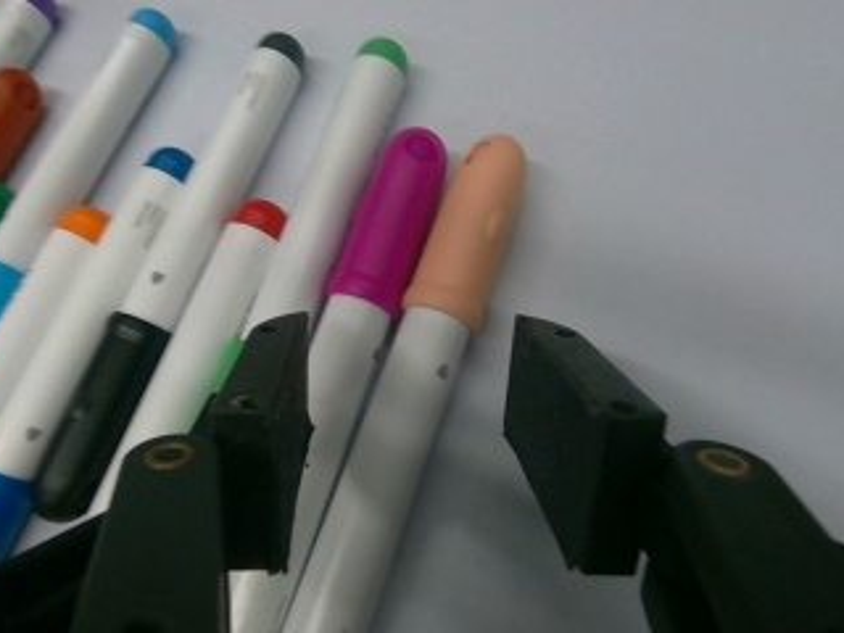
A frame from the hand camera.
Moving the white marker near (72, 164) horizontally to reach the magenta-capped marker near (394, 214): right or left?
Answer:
Right.
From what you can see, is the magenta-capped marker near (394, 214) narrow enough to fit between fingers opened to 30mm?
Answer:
Yep.
